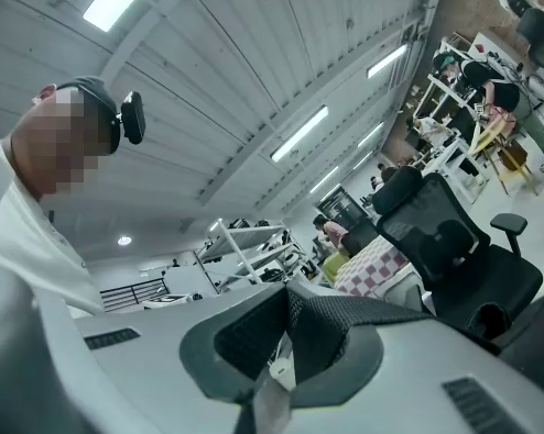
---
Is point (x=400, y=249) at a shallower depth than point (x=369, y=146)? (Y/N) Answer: Y.
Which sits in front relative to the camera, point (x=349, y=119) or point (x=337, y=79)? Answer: Point (x=337, y=79).
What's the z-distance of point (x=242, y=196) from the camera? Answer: 3.71 m.
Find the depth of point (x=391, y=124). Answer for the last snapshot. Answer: 4.61 m.
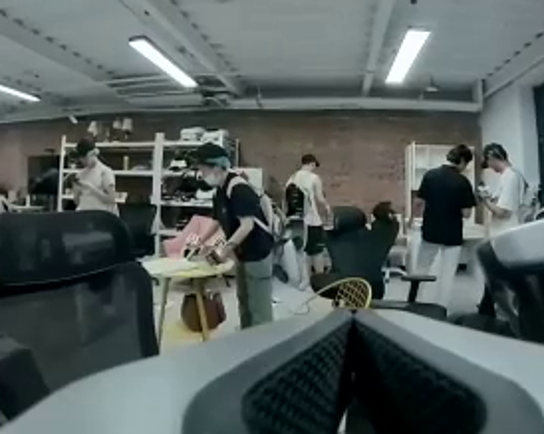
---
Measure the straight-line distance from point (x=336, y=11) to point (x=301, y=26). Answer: 0.48 m.
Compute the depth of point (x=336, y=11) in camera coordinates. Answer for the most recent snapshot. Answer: 2.33 m.
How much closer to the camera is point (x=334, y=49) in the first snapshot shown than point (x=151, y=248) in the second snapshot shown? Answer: 2.38 m.
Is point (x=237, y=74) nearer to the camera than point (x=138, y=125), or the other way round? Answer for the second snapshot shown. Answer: Point (x=237, y=74).
